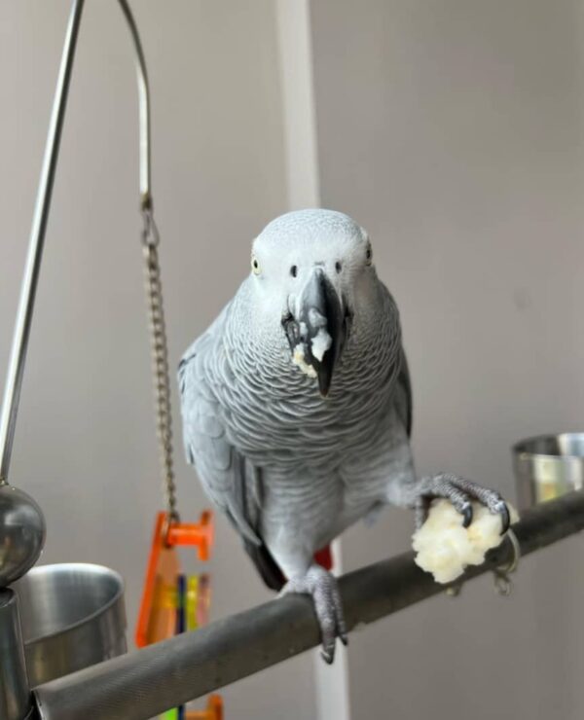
Along its longest axis, the metal chain measures 17.0 cm.
To grasp the african grey parrot, the gripper must open about 10.9 cm.
Along the camera's viewing axis, the african grey parrot is 48.1 cm out.
